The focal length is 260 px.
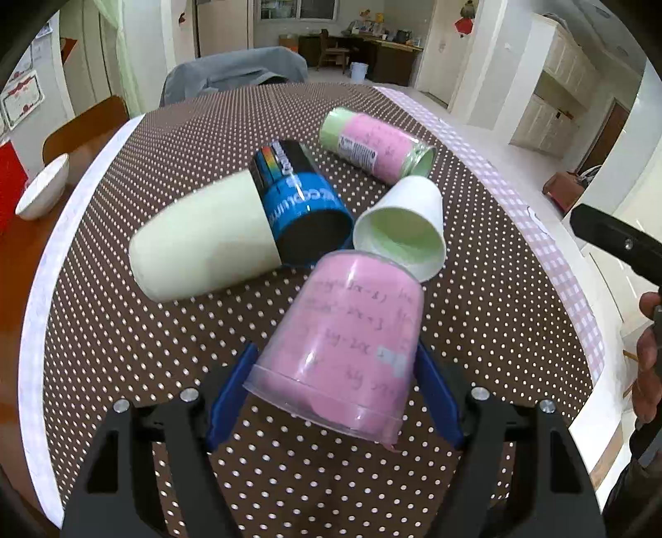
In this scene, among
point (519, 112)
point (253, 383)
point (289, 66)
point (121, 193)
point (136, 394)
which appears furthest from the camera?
point (519, 112)

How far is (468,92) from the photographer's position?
215.3cm

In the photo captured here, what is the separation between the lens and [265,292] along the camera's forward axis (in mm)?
197

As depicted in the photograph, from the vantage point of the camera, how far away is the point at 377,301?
0.308 feet

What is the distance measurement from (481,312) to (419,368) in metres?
0.149

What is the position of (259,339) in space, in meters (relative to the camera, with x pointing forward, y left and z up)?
(0.175, 0.053, -0.045)

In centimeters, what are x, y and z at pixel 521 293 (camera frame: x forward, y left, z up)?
(22.1, -20.4, -1.7)

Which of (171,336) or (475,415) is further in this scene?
(171,336)

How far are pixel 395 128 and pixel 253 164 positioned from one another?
0.160 m

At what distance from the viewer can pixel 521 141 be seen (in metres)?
2.393

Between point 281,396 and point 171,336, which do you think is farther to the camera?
point 171,336

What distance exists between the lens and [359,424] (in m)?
0.072

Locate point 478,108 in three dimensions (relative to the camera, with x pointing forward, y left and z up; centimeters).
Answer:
(224.6, -180.1, 208.8)

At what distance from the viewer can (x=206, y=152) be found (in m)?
0.301

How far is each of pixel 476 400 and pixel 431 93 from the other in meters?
4.433

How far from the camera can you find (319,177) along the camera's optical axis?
0.613 ft

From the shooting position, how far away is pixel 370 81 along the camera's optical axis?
296.7 cm

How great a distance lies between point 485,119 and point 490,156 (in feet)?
3.234

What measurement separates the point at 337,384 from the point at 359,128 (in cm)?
26.7

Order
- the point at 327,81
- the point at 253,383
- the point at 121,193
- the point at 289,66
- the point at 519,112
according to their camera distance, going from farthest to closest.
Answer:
the point at 327,81, the point at 519,112, the point at 289,66, the point at 121,193, the point at 253,383

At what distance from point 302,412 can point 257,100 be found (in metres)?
0.562

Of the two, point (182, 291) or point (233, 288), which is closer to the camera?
point (182, 291)

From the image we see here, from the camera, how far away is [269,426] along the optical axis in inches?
5.62
